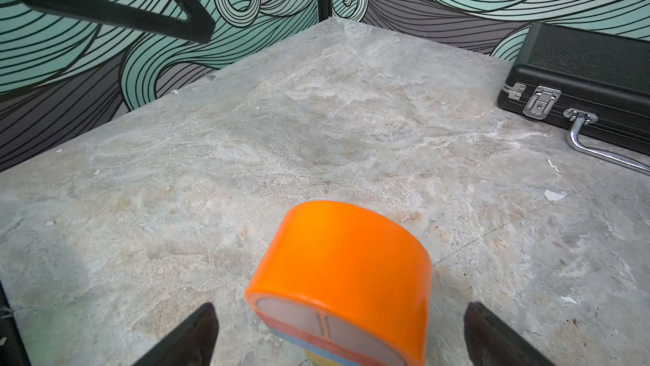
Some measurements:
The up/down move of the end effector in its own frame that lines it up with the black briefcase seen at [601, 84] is 4.6cm up.
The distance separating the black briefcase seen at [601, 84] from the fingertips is 41.5cm.
